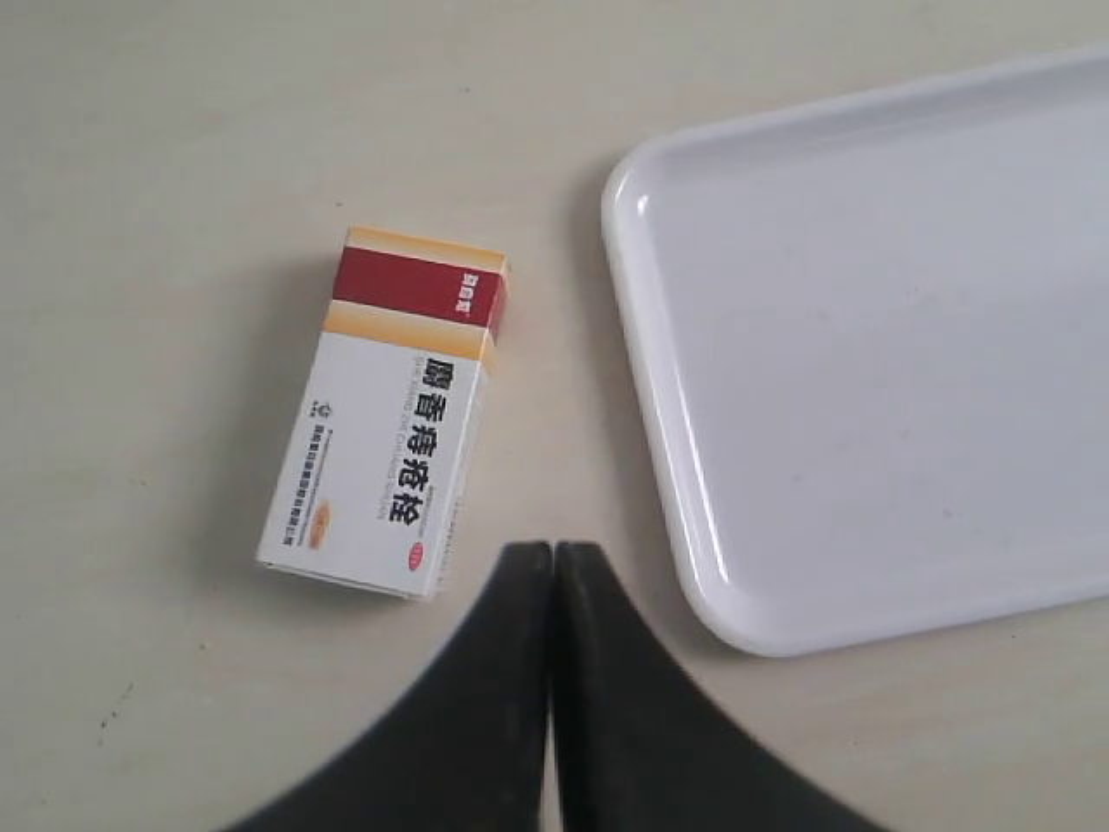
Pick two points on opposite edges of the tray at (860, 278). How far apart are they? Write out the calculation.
Actual size: about 19.6 cm
Opposite edges: (847, 97), (951, 624)
Size in pixels = sqrt((951 - 847)^2 + (624 - 97)^2) = 537 px
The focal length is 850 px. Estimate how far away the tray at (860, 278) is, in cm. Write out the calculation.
Distance = focal length * actual size / size in pixels = 850 * 19.6 / 537 = 31.0 cm
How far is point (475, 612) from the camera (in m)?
0.09
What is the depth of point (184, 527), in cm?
32.0
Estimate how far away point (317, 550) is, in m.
0.28
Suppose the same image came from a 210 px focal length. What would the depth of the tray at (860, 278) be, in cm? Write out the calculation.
Distance = focal length * actual size / size in pixels = 210 * 19.6 / 537 = 7.7 cm
